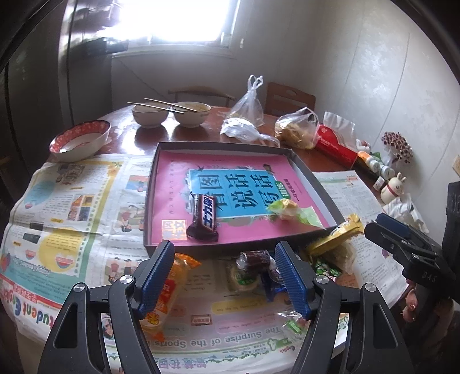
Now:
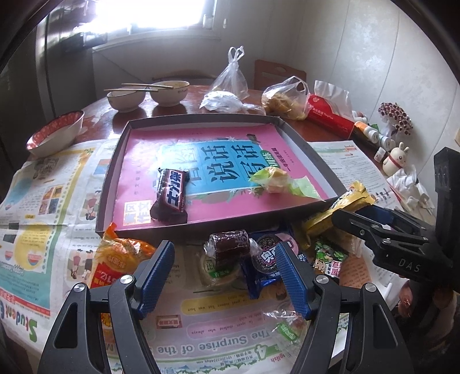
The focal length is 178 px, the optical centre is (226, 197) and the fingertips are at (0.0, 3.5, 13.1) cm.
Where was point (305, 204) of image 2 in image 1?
[310, 231]
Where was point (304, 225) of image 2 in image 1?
[308, 247]
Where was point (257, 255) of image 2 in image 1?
[273, 269]
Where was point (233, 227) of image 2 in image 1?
[256, 247]
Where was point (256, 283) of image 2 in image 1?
[271, 290]
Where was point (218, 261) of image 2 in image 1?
[247, 273]
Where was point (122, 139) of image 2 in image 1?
[154, 160]
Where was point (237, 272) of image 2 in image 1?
[258, 281]
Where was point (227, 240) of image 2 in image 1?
[255, 257]
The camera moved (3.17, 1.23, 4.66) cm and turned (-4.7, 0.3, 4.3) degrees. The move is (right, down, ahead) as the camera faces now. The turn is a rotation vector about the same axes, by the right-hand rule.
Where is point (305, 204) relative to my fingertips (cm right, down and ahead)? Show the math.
Same point in image 1: (310, 231)
Lens distortion: small
Without the rotation = (310, 231) rotated by (4.7, -0.3, -4.3) degrees = (310, 210)
Shift in y = 210 - 204 = 6 px, too small to triangulate
Depth: about 17.9 cm
Right of the camera: about 8.6 cm
Down from the camera: about 0.8 cm
From the fingertips = (right, down, depth) - fingertips = (8.6, 0.8, 17.9) - (0.0, 3.5, 13.1) = (8.6, -2.7, 4.8) cm
Between the fingers? no
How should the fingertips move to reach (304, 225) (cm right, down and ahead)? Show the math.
Same point in image 1: (308, 247)
Lens distortion: too large to triangulate
Depth: about 18.8 cm
Right of the camera: about 8.9 cm
Down from the camera: about 3.2 cm
From the fingertips = (right, down, depth) - fingertips = (8.9, 3.2, 18.8) - (0.0, 3.5, 13.1) = (8.9, -0.3, 5.7) cm
Between the fingers? no
